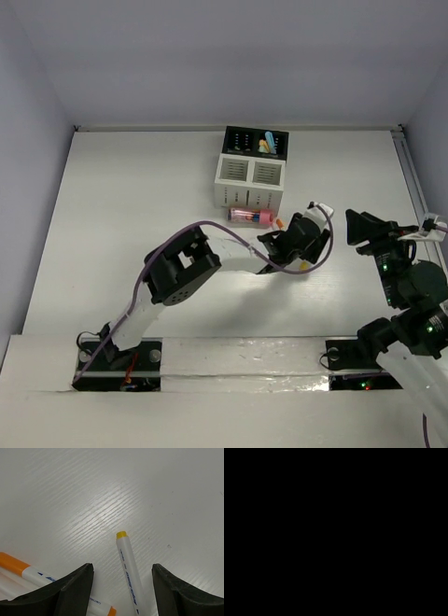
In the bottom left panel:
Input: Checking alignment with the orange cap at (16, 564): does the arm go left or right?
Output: Left.
